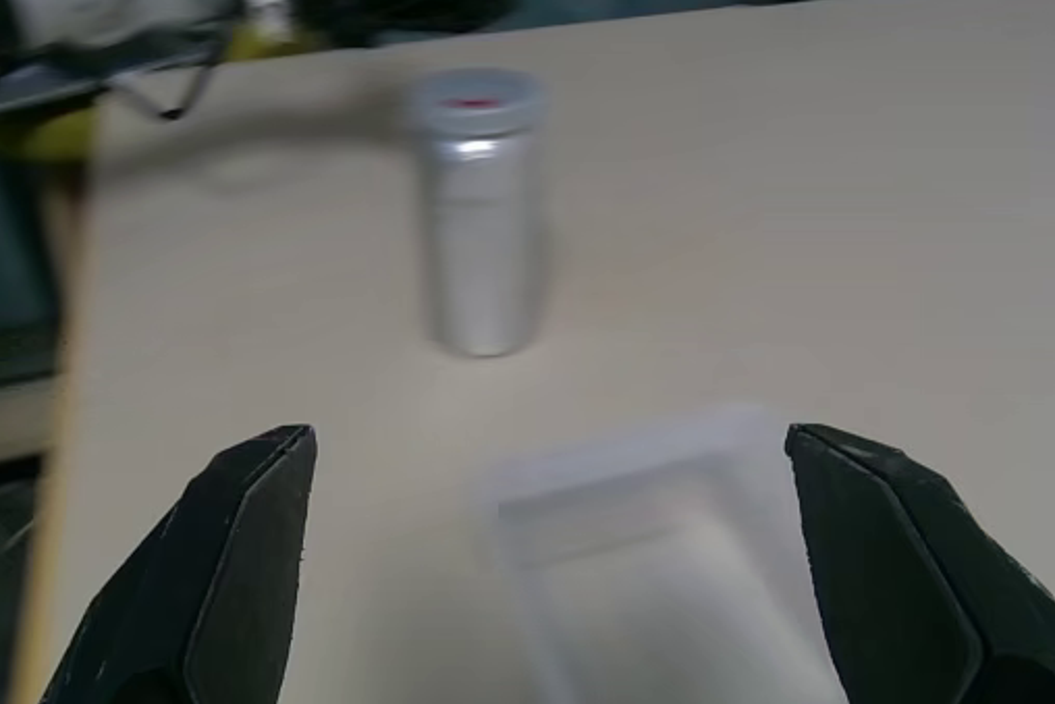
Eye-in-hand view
Input: In the real world, how long is the bottle located at (480,210)? Roughly is fine. Answer in a sentence.
Output: I'd put the bottle located at (480,210) at 12 centimeters.
Input: What's the grasp width for the bottle located at (480,210)? Roughly is fine. Answer in a sentence.
Output: My estimate is 5 centimeters.
Input: How far from the bottle located at (480,210) is the box located at (665,574)? Roughly is fine. Answer in a sentence.
Output: I get 16 centimeters.
Input: Quick one: depth of the bottle located at (480,210)? Roughly is fine. Answer in a sentence.
Output: It's about 33 centimeters away.
